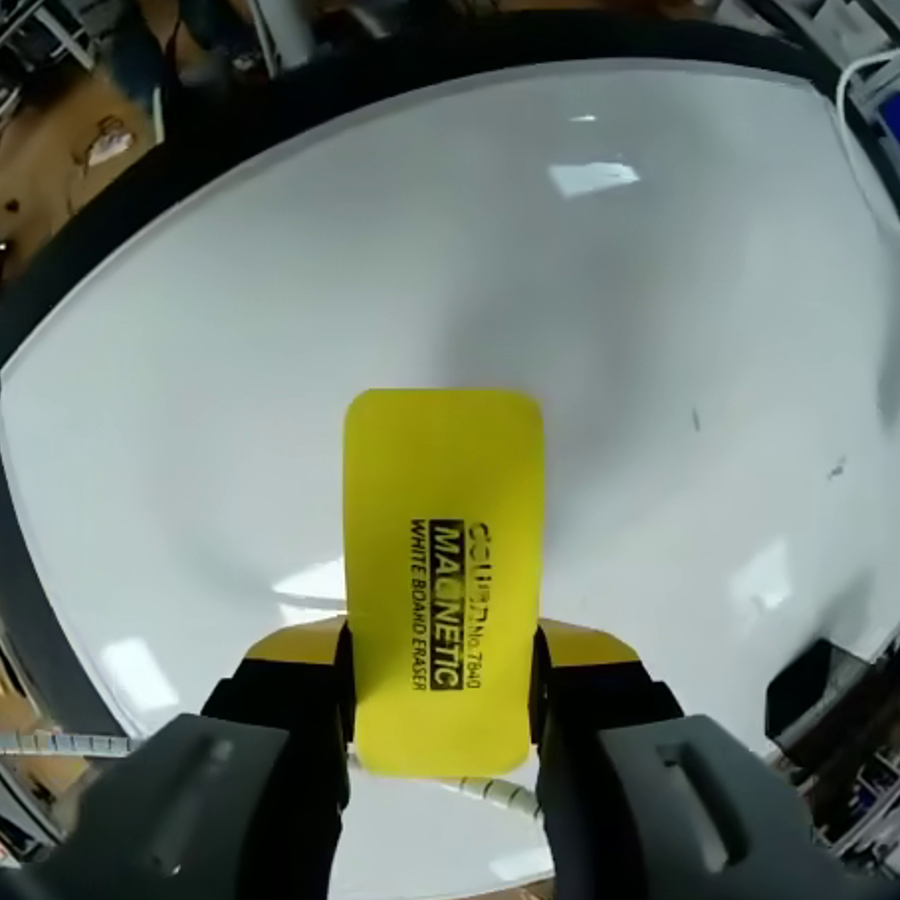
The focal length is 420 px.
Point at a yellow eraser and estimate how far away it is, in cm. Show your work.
Pixel: (443, 464)
Endpoints: (347, 582), (538, 582)
Size in pixels = 538 - 347 = 191 px
Physical size ≈ 4.3 cm
Depth = focal length × physical size / size in pixels = 420 × 4.3 / 191 = 9.5 cm
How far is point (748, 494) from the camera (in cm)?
19.3
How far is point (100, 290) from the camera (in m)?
0.191
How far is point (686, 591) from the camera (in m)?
0.195
